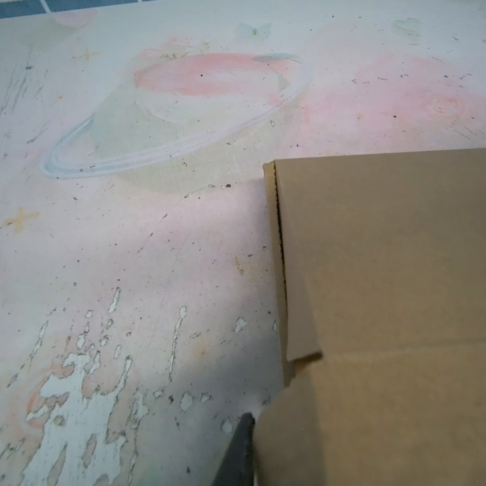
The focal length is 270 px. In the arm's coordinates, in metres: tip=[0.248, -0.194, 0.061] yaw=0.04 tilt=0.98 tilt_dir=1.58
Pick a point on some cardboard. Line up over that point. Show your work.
Cardboard: at (474, 289)
Going straight down, the gripper lands at: (270, 423)
Error right in the image ≈ 0.061 m
Error up in the image ≈ 0.033 m
Image right, in the arm's axes = (cos(yaw), sin(yaw)) = (cos(0.04), sin(0.04)) = (0.999, 0.040)
Image up, in the arm's axes = (-sin(yaw), cos(yaw)) = (-0.040, 0.999)
Move = error right * image right + error up * image up = 0.061 * (0.999, 0.040) + 0.033 * (-0.040, 0.999) = (0.060, 0.035) m
Goal = tip + move = (0.248, -0.194) + (0.060, 0.035) = (0.308, -0.159) m
Length of the move = sqrt(0.060^2 + 0.035^2) = 0.069 m
Lined up to begin with (within 0.02 m)? 0.069 >= 0.02, so no
